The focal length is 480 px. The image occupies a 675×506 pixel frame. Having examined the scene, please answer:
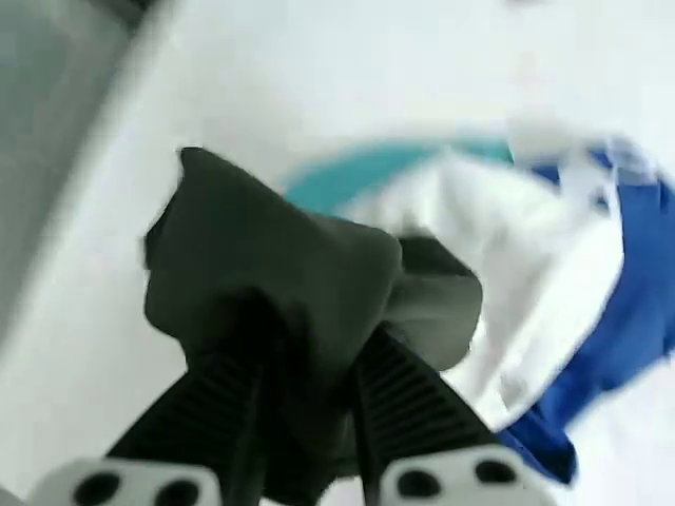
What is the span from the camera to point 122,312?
35.1cm

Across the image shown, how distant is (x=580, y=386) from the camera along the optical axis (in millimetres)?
239

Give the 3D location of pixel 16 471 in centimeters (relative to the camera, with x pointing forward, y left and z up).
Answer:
(35.7, 24.2, -16.5)

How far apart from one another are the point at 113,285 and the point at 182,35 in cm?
19.8

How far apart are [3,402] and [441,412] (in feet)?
1.317

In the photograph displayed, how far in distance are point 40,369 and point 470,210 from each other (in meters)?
0.338

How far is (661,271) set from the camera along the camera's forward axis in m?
0.213

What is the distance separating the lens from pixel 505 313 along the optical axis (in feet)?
0.704

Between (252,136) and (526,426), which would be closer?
(526,426)

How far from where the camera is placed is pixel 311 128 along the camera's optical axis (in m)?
0.329

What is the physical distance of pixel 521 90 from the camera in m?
0.295

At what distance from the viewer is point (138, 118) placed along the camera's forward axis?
1.213ft

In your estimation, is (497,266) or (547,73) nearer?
(497,266)

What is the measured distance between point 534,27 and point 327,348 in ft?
0.913

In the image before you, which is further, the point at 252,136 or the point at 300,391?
the point at 252,136

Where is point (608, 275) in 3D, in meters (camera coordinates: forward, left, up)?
(0.209, -0.118, -0.010)

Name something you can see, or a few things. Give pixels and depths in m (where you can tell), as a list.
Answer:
- teal strip [360, 169]: 0.311 m
- dark shirt [274, 265]

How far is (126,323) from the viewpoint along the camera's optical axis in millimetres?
349
